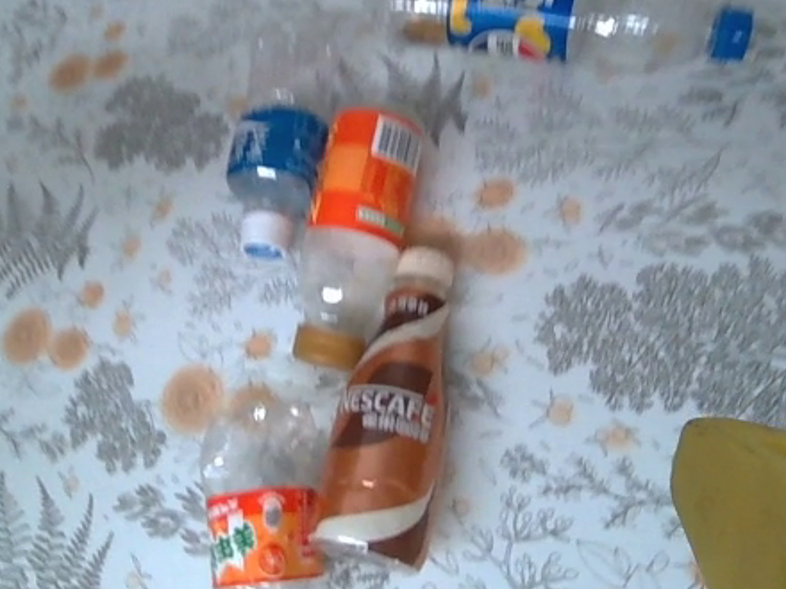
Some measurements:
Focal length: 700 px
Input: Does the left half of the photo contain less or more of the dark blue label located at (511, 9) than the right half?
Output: less
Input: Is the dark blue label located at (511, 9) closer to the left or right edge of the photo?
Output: right
